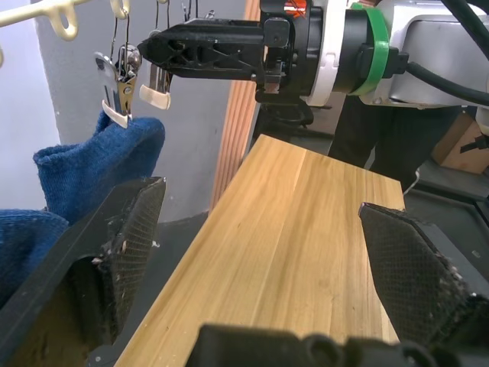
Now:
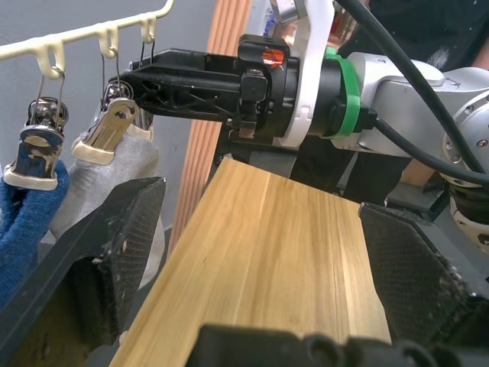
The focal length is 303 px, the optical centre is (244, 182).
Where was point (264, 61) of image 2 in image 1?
[286, 8]
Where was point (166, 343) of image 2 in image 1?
[201, 293]
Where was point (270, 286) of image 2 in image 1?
[301, 252]
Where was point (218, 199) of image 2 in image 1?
[253, 171]
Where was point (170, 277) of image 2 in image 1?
[206, 237]
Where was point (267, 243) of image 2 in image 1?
[299, 213]
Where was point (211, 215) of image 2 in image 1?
[246, 186]
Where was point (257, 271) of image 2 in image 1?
[288, 237]
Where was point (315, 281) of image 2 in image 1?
[346, 251]
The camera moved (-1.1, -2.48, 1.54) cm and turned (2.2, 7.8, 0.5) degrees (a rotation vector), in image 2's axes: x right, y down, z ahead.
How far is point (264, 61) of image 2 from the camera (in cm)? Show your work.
Match in image 1: (286, 8)
Lens distortion: small
With the camera's turn undone = (286, 8) rotated by (-2.2, -7.8, -0.5) degrees = (243, 24)
Parallax in y = 24 - 61 = -37 px
Pixels from centre = 24 - 182 = -158 px
Depth = (focal length · move down - pixels from centre · move ahead) / parallax = (303 · (-2.48) - (-158) · 1.54) / (-37) = (-751.44 - (-243.32)) / (-37) = -508.12 / (-37) = 13.7 cm
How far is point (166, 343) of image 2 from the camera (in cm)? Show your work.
Match in image 1: (201, 293)
Lens distortion: small
With the camera's turn undone = (201, 293) rotated by (-2.2, -7.8, -0.5) degrees = (158, 310)
Parallax in y = 310 - 343 = -33 px
Pixels from centre = 310 - 182 = 128 px
Depth = (focal length · move down - pixels from centre · move ahead) / parallax = (303 · (-2.48) - 128 · 1.54) / (-33) = (-751.44 - 197.12) / (-33) = -948.56 / (-33) = 28.7 cm
